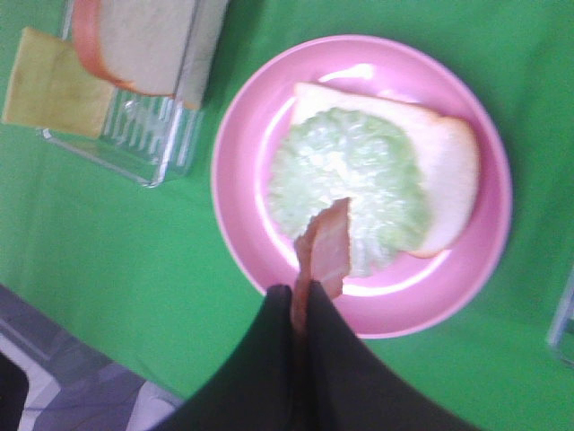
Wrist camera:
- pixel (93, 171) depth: 43.7 cm
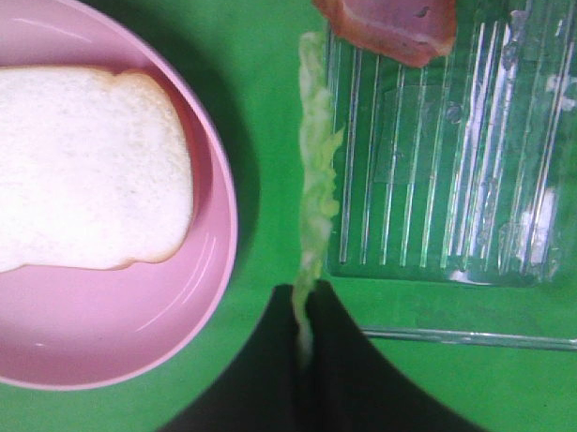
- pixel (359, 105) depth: 23.6 cm
